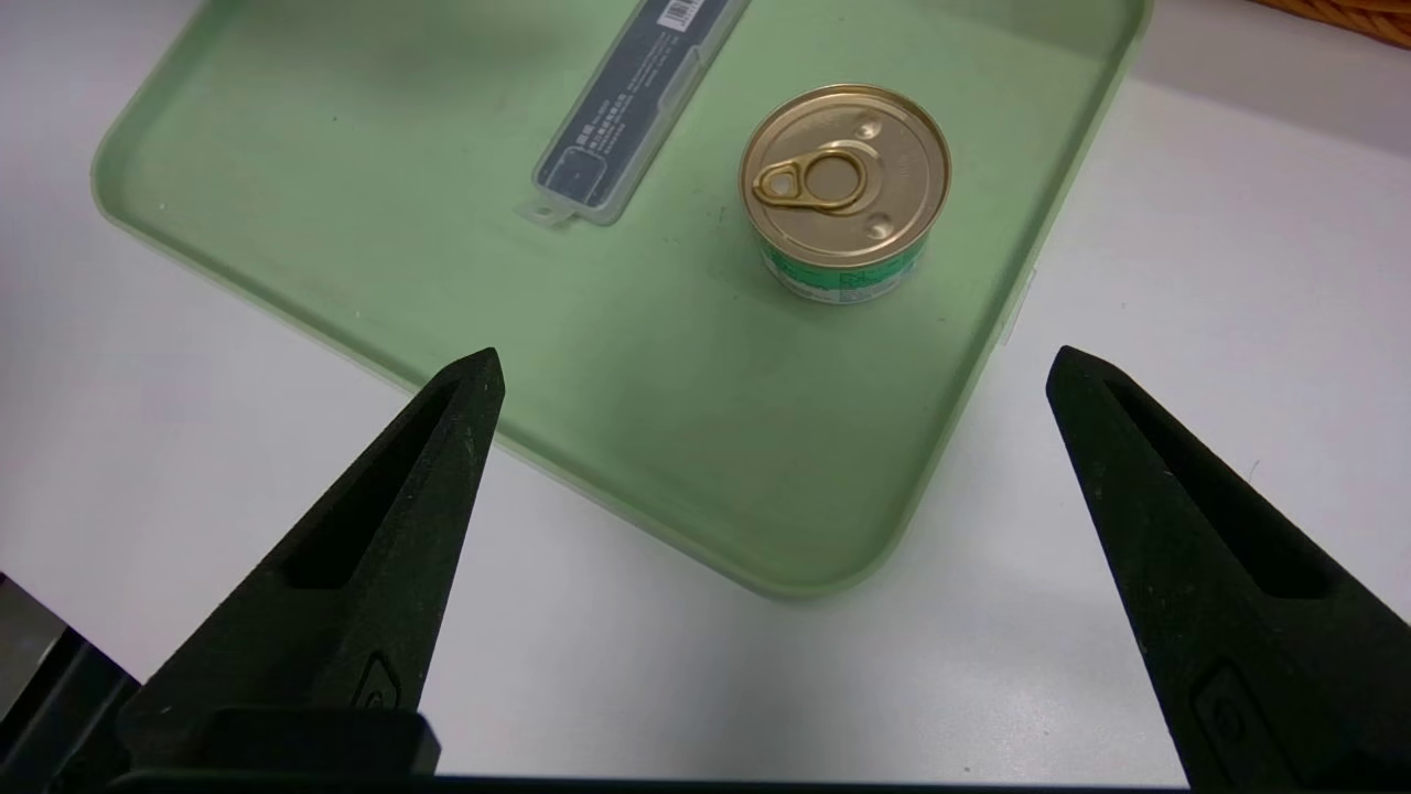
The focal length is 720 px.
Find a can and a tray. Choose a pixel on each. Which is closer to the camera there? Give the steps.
Can: pixel (844, 163), depth ≈ 23.0 cm
Tray: pixel (331, 133), depth ≈ 31.2 cm
Depths: 23.0 < 31.2
Closer to the camera: can
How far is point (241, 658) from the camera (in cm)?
6.7
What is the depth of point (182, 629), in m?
0.266
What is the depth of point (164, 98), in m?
0.330
